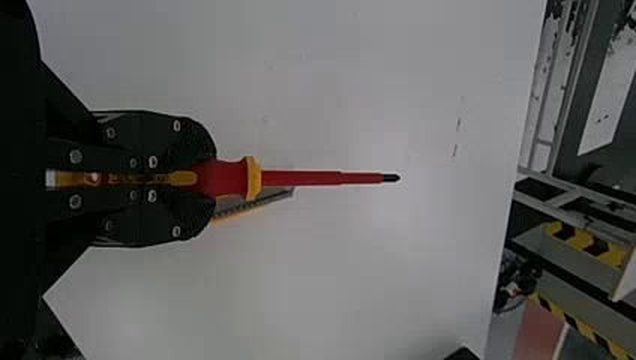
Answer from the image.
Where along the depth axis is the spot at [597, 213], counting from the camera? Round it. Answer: Approx. 200 cm.
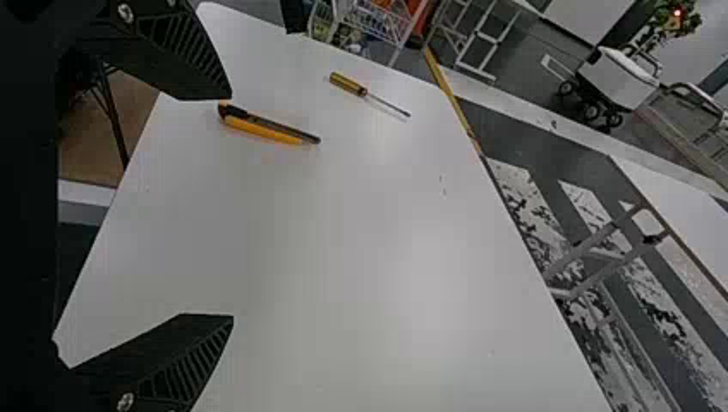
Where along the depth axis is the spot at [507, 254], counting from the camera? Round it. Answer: Approx. 60 cm.
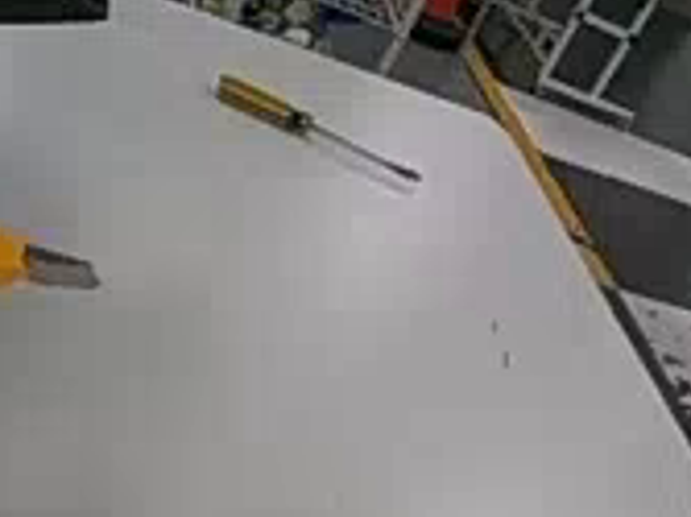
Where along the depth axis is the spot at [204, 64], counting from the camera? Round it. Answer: Approx. 79 cm.
